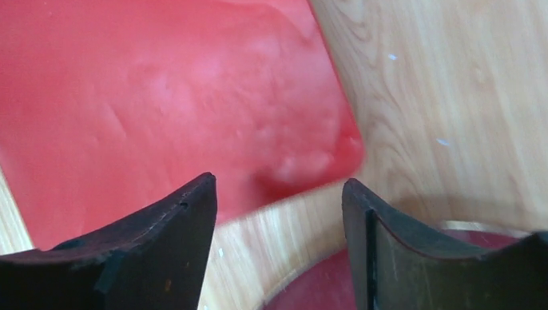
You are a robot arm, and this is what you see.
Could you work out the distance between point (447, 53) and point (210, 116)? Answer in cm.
15.3 cm.

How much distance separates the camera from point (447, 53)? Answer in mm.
209 mm.

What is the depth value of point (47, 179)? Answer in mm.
201 mm.

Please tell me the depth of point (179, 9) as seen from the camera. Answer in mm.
172 mm.

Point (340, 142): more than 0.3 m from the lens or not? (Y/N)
N.

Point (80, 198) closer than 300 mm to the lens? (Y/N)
Y.

